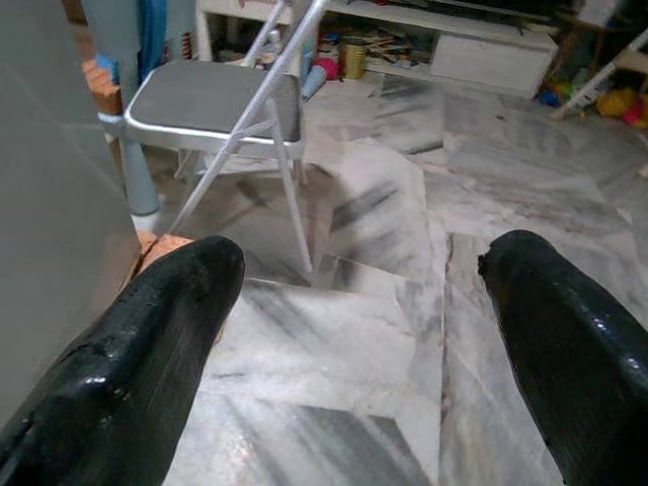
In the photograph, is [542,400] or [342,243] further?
[342,243]

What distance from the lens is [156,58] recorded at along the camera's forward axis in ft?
3.172

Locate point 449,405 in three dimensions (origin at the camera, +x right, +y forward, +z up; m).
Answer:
(0.267, 0.875, -0.357)

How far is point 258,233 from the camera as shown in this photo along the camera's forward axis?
1.183 metres

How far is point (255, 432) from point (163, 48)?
885 millimetres

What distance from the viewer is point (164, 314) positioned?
2.61 inches

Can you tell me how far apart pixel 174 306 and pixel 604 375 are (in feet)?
0.225

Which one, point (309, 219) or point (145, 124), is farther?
point (309, 219)

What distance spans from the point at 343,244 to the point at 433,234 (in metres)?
0.293

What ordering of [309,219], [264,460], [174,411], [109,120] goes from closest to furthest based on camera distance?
[174,411] < [264,460] < [109,120] < [309,219]

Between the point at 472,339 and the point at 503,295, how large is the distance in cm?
98.8

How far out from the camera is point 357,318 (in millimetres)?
1006

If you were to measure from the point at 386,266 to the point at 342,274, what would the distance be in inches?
5.13

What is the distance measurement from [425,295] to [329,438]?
1.473ft

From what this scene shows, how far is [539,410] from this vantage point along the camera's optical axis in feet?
0.258

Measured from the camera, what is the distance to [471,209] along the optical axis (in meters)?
1.379

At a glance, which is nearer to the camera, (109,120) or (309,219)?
(109,120)

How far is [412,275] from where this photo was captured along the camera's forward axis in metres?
1.127

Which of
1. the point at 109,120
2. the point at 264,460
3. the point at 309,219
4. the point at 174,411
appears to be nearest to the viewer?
the point at 174,411

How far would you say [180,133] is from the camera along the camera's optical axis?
2.650ft

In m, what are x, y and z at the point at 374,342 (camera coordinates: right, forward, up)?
(0.117, 0.962, -0.245)

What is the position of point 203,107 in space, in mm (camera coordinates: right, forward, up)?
(-259, 877, 278)

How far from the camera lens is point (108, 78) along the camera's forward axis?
1023 millimetres
